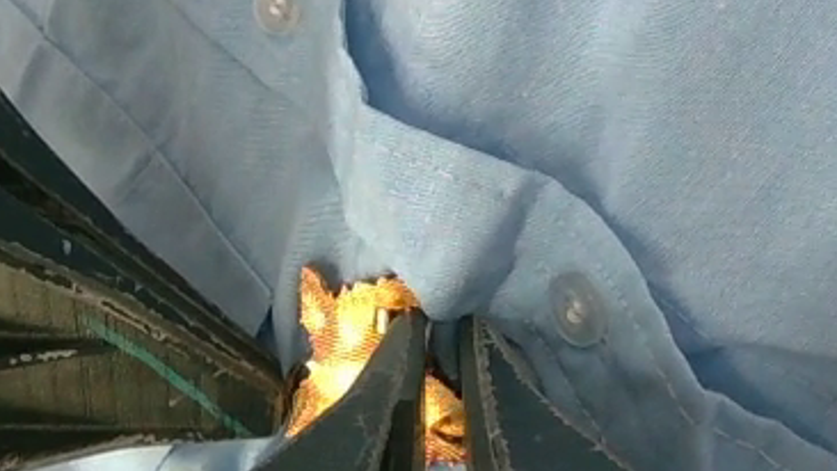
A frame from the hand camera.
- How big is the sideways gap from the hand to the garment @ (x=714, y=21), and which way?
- Right by 1.4 inches
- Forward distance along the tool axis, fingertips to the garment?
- Approx. 0.6 inches
